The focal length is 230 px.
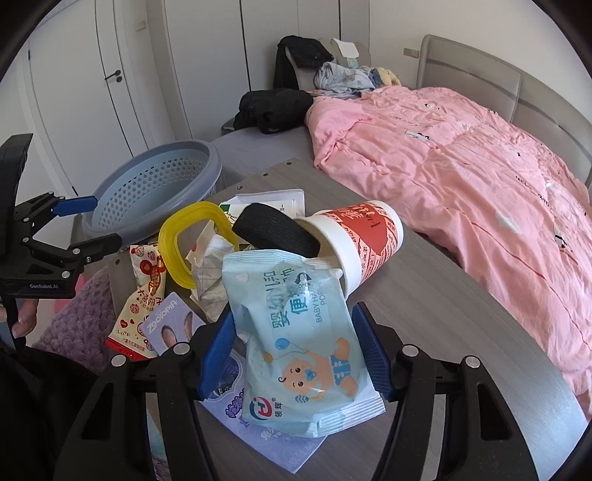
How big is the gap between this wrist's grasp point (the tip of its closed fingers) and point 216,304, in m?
0.062

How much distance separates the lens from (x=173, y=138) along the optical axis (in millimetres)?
1659

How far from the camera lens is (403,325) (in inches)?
6.48

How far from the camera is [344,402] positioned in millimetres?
81

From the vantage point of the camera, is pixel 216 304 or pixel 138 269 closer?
pixel 216 304

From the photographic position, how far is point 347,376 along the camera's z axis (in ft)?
0.284

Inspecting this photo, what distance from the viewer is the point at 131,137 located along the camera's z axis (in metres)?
1.366

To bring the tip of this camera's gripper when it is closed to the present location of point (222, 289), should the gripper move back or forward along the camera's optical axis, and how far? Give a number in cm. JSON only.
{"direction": "forward", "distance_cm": 2.4}

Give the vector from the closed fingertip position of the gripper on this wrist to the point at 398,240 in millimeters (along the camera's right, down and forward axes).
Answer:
(76, -42, 31)

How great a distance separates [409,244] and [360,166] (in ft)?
1.085

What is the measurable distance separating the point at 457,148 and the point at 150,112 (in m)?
2.081

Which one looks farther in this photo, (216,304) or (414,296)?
(414,296)

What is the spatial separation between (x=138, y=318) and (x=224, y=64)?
161.5 centimetres

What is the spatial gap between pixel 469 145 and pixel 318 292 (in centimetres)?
91.0

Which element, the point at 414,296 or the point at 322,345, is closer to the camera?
the point at 322,345

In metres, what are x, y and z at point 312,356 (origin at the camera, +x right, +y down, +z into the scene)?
(0.007, 0.047, 0.091)

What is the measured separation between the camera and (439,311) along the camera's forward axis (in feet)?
0.550

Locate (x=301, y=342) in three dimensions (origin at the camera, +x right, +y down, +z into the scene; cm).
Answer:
(0.2, 4.1, 9.4)

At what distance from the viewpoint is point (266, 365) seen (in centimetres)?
9.0

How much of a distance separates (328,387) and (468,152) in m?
0.831

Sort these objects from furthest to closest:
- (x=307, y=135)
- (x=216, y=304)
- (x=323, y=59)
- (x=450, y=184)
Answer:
(x=323, y=59) > (x=307, y=135) > (x=450, y=184) > (x=216, y=304)

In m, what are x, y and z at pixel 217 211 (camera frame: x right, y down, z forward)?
(-0.070, -0.032, 0.190)

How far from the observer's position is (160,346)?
0.129 meters

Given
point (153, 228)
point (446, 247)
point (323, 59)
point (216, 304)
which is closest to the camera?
point (216, 304)

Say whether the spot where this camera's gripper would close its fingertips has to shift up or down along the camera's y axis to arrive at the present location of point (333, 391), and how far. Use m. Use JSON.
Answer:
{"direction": "down", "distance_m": 0.025}

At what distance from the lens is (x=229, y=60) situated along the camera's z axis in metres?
1.084

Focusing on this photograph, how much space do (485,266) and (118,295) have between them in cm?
53.6
